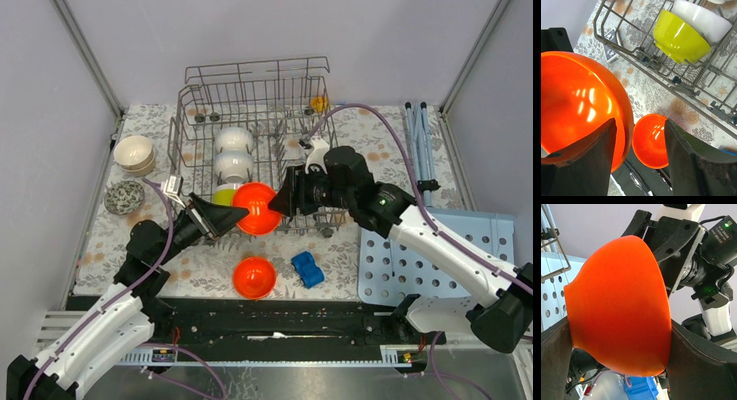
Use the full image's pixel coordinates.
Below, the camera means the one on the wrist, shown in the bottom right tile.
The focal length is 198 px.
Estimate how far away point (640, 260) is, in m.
0.120
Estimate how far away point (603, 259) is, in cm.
12.7
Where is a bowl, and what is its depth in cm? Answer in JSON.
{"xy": [619, 304], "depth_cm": 11.6}
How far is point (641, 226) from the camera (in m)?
0.251
